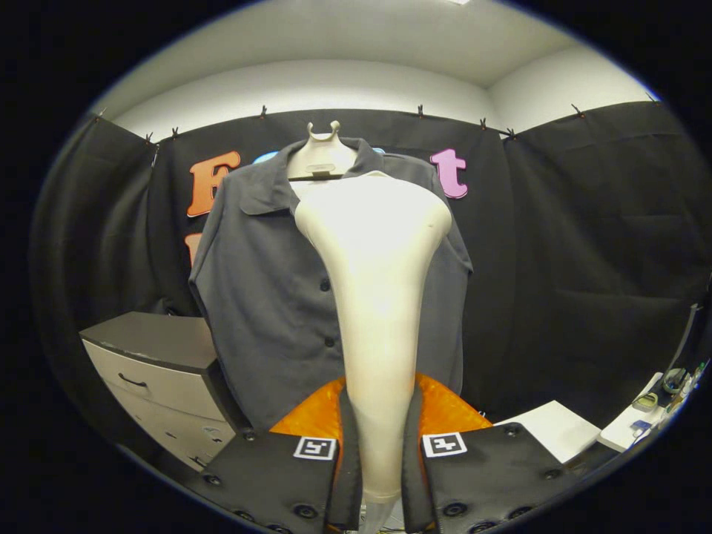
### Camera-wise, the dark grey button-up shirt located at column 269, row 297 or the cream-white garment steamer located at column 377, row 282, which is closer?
cream-white garment steamer

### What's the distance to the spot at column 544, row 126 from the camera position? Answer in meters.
0.763

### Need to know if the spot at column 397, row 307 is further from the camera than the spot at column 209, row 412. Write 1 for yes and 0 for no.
0

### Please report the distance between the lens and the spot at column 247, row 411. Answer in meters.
0.344

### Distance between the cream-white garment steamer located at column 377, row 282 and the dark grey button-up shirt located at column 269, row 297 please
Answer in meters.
0.290

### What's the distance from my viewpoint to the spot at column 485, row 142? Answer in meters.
1.033

